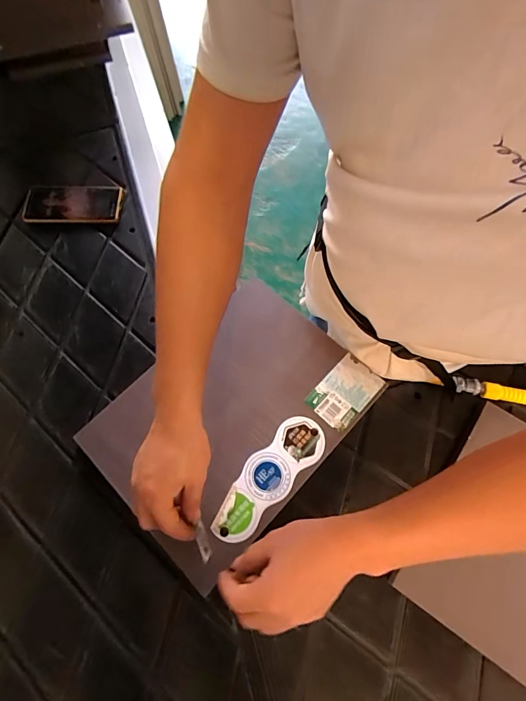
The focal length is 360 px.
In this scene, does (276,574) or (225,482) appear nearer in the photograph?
(276,574)

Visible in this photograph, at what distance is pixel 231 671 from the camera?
1.365ft

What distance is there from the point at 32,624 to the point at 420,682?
448 mm

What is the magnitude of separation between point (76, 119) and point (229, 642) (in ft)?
3.228

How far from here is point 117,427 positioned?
500 millimetres

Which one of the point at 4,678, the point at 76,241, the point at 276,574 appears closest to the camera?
the point at 276,574

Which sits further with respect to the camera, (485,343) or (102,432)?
(102,432)

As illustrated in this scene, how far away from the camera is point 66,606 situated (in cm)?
43.7

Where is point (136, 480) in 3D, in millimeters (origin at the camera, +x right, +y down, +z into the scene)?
(-132, 135, 379)

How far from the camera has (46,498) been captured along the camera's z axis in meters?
0.475

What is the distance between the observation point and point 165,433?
1.234ft

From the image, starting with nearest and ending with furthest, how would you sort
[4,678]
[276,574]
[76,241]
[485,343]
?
1. [485,343]
2. [276,574]
3. [4,678]
4. [76,241]

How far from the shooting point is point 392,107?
0.738 feet

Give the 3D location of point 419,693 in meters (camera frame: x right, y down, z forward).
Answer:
(0.173, 0.379, 0.402)

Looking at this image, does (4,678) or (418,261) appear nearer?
(418,261)

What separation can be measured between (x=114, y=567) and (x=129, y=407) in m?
0.196

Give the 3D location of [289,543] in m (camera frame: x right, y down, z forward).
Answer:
(0.026, 0.191, 0.359)

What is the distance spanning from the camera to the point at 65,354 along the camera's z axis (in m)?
0.554

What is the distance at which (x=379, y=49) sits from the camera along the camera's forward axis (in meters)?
0.204

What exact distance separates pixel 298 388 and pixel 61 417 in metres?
0.341

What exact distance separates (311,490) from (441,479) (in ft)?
0.597

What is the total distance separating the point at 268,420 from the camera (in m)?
0.493

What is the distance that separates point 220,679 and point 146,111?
3.370 ft
